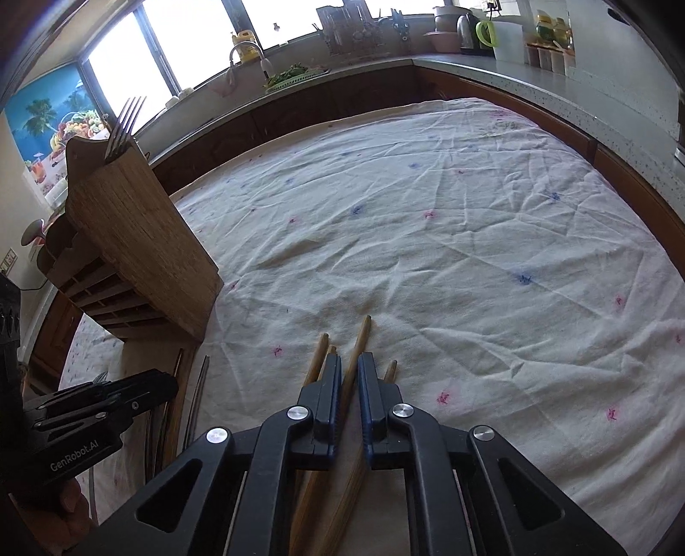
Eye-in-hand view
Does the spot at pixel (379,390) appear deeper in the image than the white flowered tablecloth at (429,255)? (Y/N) N
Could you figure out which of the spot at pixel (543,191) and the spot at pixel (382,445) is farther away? That would be the spot at pixel (543,191).
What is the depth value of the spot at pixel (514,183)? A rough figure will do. Approximately 0.17 meters.
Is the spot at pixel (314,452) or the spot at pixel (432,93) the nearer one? That would be the spot at pixel (314,452).
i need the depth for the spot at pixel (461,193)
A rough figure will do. About 0.18 meters.
